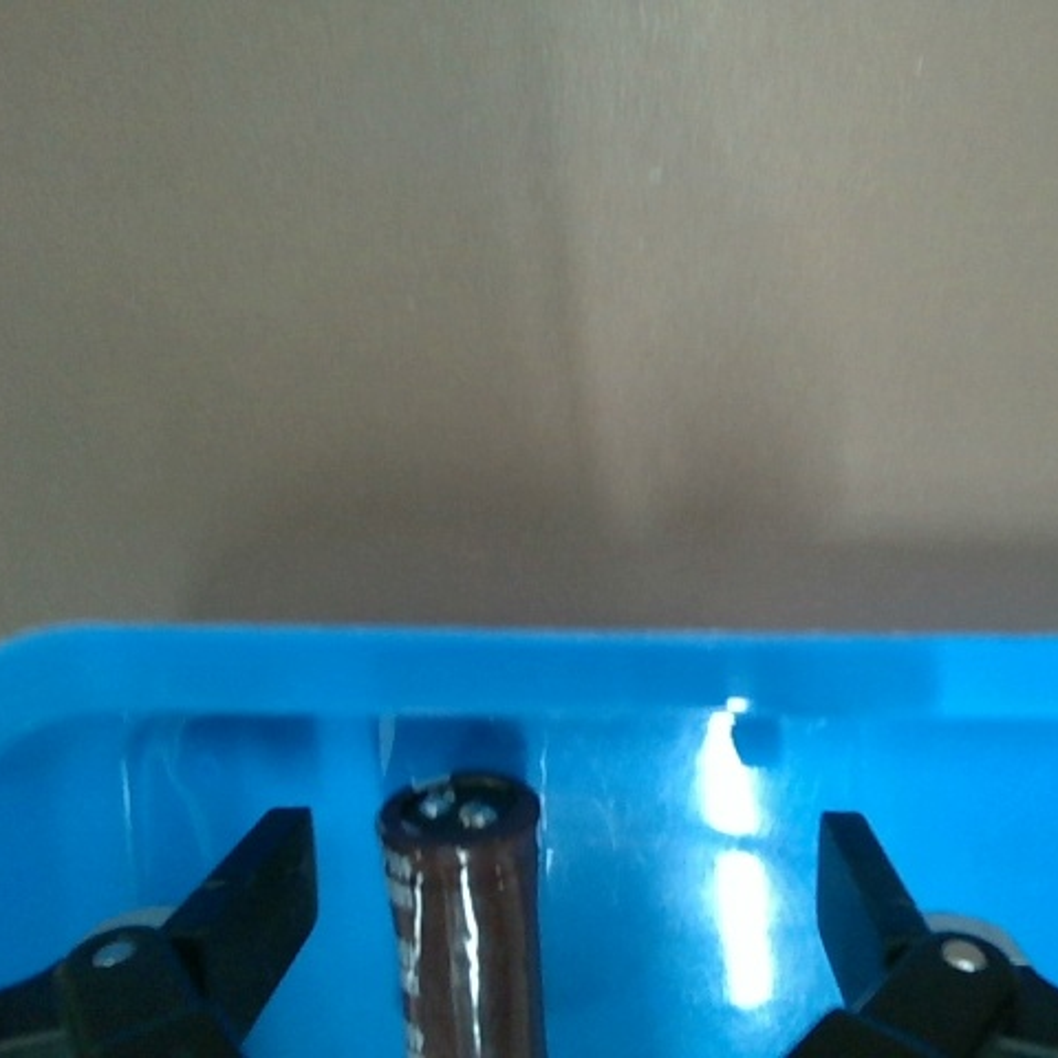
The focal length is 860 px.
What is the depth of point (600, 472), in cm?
16.5
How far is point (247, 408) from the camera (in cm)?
15.9
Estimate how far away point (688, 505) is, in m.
0.167
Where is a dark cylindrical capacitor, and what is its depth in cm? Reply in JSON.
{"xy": [459, 836], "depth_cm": 14.7}
